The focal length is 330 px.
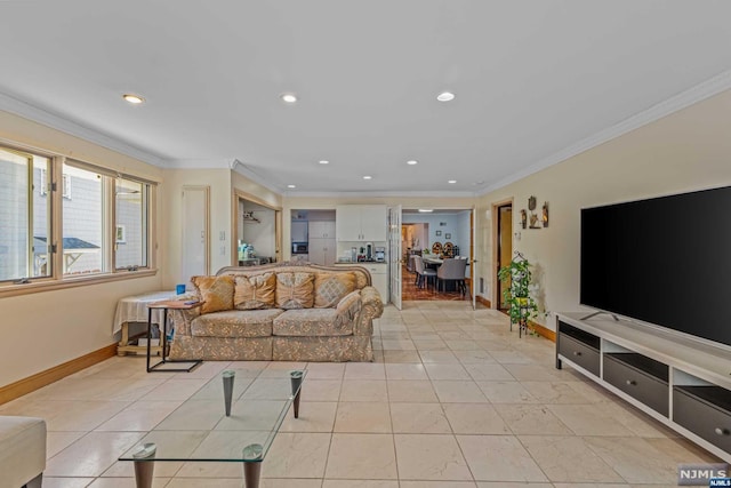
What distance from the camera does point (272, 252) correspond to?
23.3 feet

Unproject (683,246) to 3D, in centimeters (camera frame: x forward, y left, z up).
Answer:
(218, -209, -1)

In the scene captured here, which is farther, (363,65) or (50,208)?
(50,208)

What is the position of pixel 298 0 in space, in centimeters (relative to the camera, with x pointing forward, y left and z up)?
(152, 31, 111)

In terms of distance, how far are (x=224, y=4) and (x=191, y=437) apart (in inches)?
82.7

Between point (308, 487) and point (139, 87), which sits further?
point (139, 87)

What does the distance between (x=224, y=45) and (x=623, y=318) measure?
3.51 m

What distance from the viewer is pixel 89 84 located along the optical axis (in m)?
2.32

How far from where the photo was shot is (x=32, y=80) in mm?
2275

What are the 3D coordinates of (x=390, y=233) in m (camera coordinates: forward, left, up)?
(7.07, -0.52, 0.22)

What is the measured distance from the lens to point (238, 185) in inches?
186

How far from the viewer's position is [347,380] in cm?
307

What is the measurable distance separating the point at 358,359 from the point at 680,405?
8.20ft

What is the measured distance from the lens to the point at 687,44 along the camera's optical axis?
1.81 metres

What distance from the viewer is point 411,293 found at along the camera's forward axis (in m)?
8.42

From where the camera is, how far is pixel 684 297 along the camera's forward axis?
7.14 feet

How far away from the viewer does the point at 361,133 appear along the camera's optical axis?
3.36 metres

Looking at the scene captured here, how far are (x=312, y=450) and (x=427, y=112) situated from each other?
263 cm

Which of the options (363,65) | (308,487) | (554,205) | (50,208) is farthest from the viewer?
(554,205)

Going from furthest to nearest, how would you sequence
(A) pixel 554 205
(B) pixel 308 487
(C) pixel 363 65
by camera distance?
(A) pixel 554 205
(C) pixel 363 65
(B) pixel 308 487

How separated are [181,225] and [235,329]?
187 centimetres

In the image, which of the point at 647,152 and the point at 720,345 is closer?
the point at 720,345

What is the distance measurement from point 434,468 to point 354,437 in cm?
54
